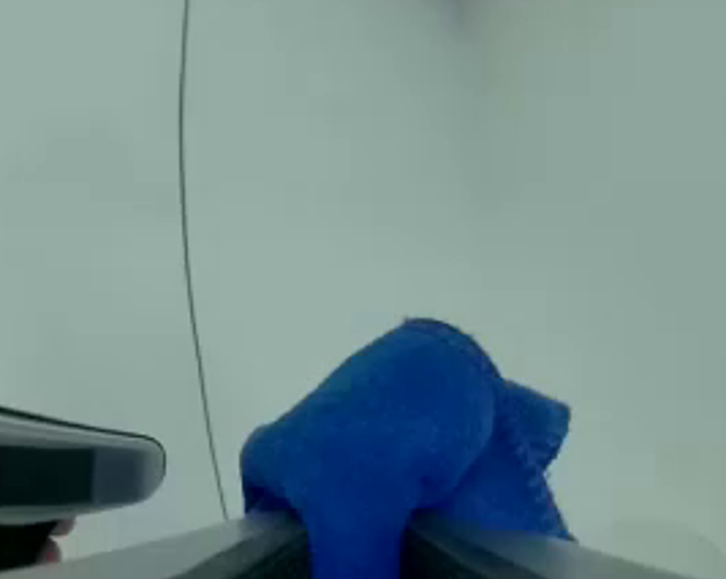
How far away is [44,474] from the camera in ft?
0.33

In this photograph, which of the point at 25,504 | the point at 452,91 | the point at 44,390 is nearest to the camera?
the point at 25,504

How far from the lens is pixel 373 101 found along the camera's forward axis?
3.154ft

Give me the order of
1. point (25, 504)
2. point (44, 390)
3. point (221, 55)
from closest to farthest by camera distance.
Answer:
point (25, 504), point (44, 390), point (221, 55)

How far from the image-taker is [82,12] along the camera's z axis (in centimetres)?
62.3

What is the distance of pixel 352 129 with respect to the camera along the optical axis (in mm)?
920

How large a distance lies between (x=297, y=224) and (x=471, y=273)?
1.600ft

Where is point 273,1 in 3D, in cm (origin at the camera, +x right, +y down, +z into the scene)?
(-20.7, -67.8, 84.6)

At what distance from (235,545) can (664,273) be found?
85.0 centimetres

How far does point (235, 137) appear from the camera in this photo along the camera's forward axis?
30.39 inches

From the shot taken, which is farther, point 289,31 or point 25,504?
point 289,31

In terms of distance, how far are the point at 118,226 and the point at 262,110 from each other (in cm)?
37.7

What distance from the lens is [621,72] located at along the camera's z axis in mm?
766

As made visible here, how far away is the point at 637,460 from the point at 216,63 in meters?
1.15

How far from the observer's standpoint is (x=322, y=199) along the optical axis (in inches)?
33.89

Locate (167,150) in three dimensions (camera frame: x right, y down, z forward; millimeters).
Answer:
(-359, -258, 697)

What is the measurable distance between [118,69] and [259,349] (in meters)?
0.60

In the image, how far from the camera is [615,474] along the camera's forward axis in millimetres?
697

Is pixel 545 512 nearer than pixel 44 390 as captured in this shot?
Yes

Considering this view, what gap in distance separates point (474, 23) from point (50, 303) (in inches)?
53.29

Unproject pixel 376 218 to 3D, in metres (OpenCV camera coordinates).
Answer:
(0.031, -0.162, 0.929)

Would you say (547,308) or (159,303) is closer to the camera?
(159,303)

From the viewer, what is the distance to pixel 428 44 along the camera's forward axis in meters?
1.09
